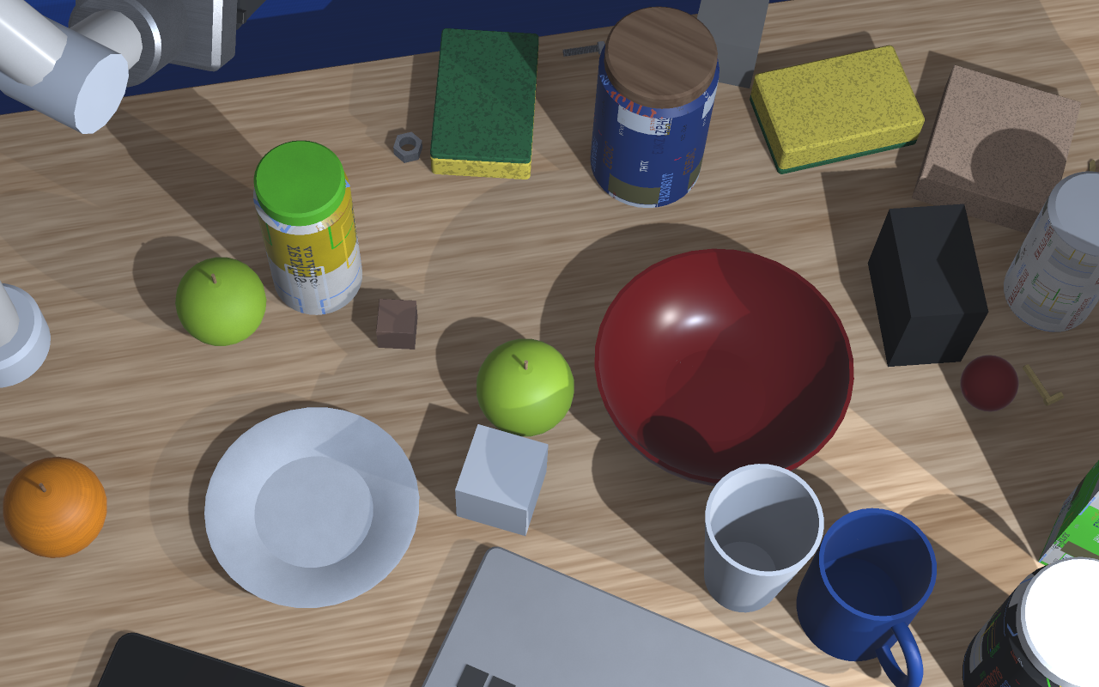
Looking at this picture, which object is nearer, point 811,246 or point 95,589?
point 95,589

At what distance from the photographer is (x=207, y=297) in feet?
3.92

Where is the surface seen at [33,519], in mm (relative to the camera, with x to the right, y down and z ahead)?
(-333, 114, 1121)

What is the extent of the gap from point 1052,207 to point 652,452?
31.6 centimetres

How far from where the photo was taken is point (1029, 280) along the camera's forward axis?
4.023ft

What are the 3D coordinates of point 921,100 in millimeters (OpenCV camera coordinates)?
(289, -188, 1351)

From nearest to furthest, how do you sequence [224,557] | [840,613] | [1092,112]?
[840,613], [224,557], [1092,112]

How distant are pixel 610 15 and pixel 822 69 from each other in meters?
0.34

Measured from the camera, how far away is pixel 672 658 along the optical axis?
44.84 inches

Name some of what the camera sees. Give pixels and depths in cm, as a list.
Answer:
- cube (735, 36): 131.1 cm

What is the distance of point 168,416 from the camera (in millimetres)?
1217

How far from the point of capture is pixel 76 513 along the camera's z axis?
1.13m

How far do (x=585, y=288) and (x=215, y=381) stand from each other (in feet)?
0.90

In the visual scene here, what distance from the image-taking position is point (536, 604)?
1.15 meters

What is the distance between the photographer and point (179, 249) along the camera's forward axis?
1275mm

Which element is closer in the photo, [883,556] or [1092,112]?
[883,556]

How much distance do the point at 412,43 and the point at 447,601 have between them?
2.027 ft

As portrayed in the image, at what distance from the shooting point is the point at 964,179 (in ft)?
4.21
